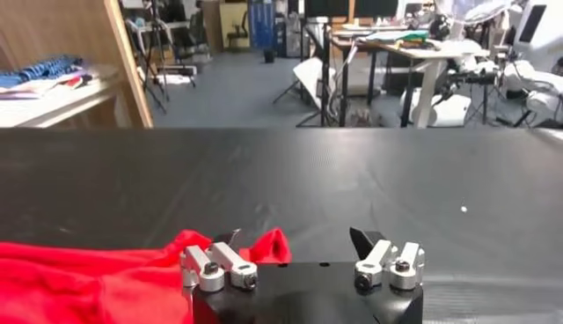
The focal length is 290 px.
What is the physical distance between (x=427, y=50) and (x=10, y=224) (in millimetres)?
1527

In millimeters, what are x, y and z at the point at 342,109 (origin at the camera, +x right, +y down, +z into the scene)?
(446, -432, 2193)

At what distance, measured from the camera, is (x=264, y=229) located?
0.322m

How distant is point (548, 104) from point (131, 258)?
178.7 centimetres

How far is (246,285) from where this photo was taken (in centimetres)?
15.0

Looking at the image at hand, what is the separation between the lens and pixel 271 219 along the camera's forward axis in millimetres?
337

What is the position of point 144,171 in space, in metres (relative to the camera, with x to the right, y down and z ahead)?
(-0.213, 0.007, 0.442)

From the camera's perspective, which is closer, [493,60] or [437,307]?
[437,307]

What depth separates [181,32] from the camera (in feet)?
17.821

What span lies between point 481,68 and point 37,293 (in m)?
1.590

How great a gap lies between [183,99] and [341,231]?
366.7 cm

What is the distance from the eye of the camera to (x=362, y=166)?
0.436 m

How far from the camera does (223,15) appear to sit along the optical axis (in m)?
6.447

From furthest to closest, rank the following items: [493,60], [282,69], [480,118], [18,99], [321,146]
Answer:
[282,69]
[480,118]
[493,60]
[18,99]
[321,146]

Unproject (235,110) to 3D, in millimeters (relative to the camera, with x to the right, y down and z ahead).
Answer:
(-539, -628, 3235)

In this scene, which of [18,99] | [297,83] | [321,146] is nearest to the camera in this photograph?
[321,146]

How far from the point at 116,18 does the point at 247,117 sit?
83.23 inches

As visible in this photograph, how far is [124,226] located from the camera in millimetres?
334

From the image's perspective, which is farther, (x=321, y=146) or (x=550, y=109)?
(x=550, y=109)

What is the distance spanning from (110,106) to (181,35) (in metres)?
4.998

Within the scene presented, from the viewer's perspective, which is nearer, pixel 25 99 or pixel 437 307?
pixel 437 307

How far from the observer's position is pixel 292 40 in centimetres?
580.3

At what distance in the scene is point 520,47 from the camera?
142.3 cm
